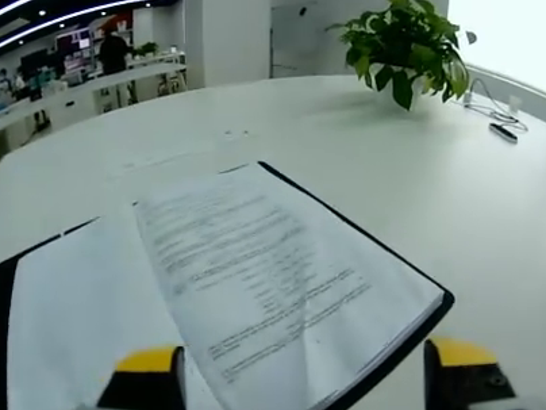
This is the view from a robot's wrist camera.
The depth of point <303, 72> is 310.5 centimeters.
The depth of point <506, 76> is 141.6 centimeters.
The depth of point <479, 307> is 18.6 centimeters.
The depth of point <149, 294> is 20.8 centimeters.
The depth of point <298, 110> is 67.4 centimeters.
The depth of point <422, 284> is 20.0 centimeters.
